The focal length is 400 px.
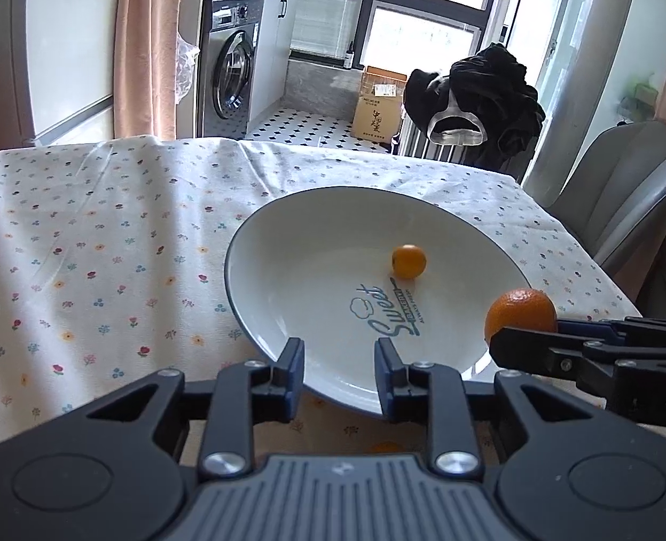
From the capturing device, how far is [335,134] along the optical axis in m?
2.42

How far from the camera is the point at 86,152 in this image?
0.37 meters

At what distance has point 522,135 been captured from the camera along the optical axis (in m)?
1.03

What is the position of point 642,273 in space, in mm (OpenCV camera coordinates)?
(1016, 22, 1015)

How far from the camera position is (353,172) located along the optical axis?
0.43m

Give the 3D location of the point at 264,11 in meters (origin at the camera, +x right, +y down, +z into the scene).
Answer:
(-0.374, -1.367, 1.760)

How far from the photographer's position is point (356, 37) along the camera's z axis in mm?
2391

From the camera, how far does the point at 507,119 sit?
1.02 metres

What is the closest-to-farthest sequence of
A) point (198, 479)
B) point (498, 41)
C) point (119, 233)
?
point (198, 479) < point (119, 233) < point (498, 41)

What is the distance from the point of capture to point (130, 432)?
64mm

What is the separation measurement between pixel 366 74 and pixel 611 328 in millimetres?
2339

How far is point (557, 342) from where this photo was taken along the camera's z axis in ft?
0.48

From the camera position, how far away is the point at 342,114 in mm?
2666

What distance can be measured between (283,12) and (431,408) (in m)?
2.49

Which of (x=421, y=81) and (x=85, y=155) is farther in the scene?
(x=421, y=81)

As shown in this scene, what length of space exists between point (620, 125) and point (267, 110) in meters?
2.05

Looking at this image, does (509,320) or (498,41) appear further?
(498,41)

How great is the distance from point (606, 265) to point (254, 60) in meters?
1.85

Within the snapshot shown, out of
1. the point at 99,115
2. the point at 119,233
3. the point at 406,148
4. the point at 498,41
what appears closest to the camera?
the point at 119,233

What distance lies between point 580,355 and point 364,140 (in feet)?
7.88

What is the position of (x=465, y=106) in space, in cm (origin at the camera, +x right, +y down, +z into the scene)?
(39.5, -48.8, 106.4)

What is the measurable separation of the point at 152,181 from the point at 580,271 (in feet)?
1.44

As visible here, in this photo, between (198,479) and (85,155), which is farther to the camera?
(85,155)
